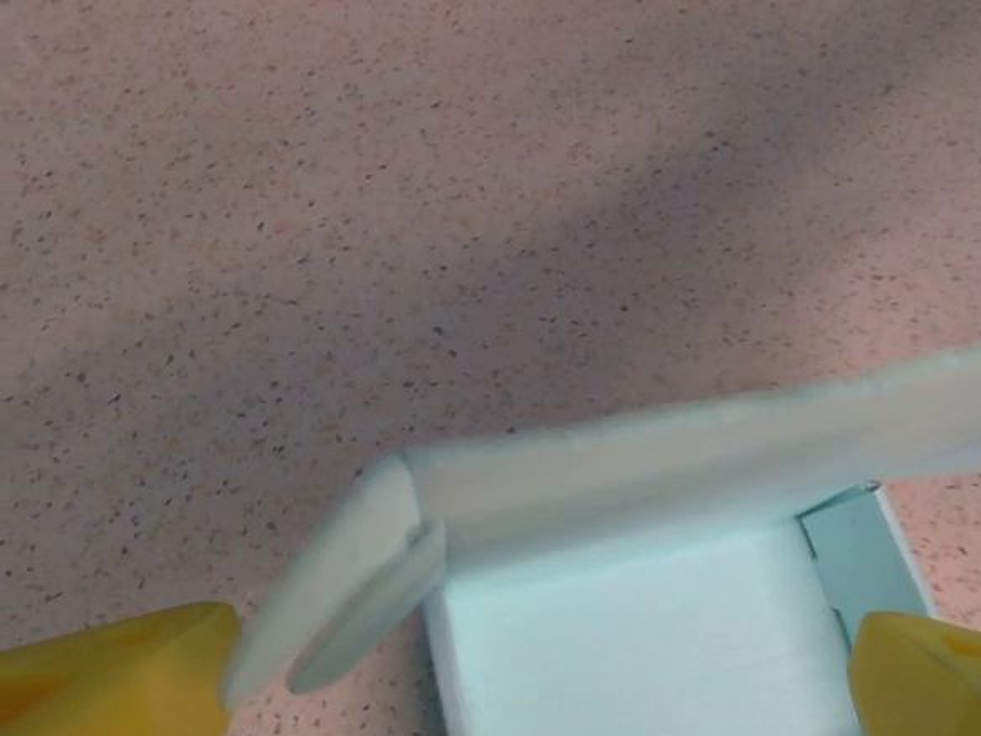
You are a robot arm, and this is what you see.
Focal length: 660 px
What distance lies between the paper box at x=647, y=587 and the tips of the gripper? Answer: 6.1 in.
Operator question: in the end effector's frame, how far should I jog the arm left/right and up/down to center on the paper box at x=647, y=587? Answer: Right: 1.5 in, down: 3.8 in.
